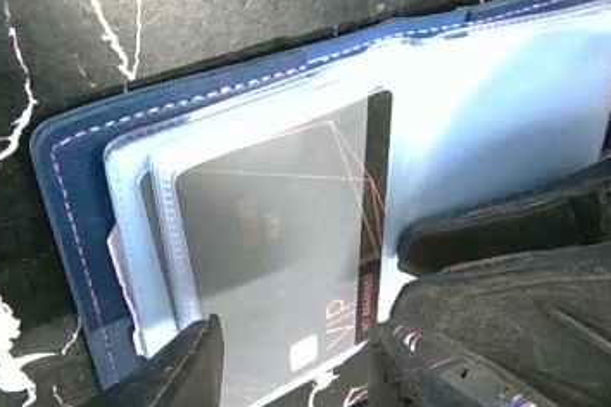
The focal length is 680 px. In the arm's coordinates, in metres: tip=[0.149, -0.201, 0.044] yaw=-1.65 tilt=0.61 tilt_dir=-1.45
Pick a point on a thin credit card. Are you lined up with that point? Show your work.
Thin credit card: pixel (283, 214)
Where the gripper would land if lowered vertically: (249, 285)
Gap right in the picture ≈ 0.011 m
Gap up in the picture ≈ 0.017 m
Picture right, in the arm's axes = (cos(yaw), sin(yaw)) = (cos(-1.65), sin(-1.65)) = (-0.079, -0.997)
Picture up, in the arm's axes = (-sin(yaw), cos(yaw)) = (0.997, -0.079)
Move = gap right × picture right + gap up × picture up = 0.011 × (-0.079, -0.997) + 0.017 × (0.997, -0.079) = (0.016, -0.012) m
Goal = tip + move = (0.149, -0.201) + (0.016, -0.012) = (0.165, -0.213) m
Distance to move = √(0.016² + (-0.012)²) = 0.02000 m
Lined up (within 0.02 m)? 0.02000 ≥ 0.02, so no
